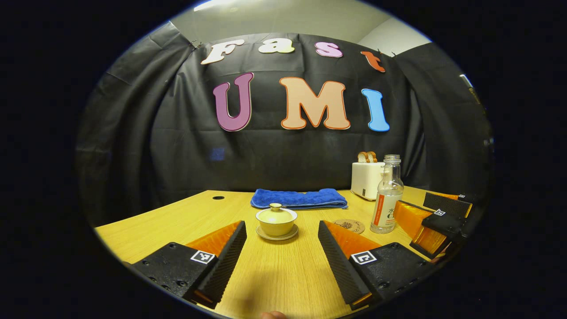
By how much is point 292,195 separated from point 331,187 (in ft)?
0.85

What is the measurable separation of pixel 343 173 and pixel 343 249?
0.62 metres

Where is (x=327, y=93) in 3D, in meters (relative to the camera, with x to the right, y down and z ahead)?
(0.218, -0.390, 0.598)

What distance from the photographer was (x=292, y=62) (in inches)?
23.44

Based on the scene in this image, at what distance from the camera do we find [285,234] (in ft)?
0.83

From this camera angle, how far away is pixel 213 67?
60.3 centimetres

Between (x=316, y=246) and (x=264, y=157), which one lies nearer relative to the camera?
(x=316, y=246)

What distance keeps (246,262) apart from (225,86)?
2.626 ft

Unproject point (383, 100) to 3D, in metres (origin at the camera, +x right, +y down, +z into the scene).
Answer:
(0.601, -0.422, 0.612)

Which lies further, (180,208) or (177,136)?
(177,136)

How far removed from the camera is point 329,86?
23.49 inches

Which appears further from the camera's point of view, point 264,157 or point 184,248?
point 264,157

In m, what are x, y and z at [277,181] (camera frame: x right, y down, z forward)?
(-0.024, 0.101, 0.675)

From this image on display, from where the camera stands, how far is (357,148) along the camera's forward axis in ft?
2.08

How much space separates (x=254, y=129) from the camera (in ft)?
2.09

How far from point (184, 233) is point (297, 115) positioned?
0.64 meters

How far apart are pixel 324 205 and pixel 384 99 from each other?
787mm

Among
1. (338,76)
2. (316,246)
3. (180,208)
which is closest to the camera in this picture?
(316,246)

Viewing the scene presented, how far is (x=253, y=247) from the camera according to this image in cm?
21.9

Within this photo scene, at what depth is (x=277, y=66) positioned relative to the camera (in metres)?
0.60

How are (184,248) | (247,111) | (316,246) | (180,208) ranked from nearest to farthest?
(184,248) → (316,246) → (180,208) → (247,111)

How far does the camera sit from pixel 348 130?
62.6 centimetres

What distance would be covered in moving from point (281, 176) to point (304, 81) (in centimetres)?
54.7
